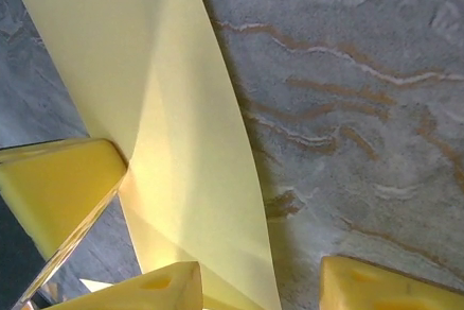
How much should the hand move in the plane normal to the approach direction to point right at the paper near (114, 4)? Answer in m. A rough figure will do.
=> 0.04 left, 0.05 up
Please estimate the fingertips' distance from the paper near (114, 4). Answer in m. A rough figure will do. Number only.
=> 0.08
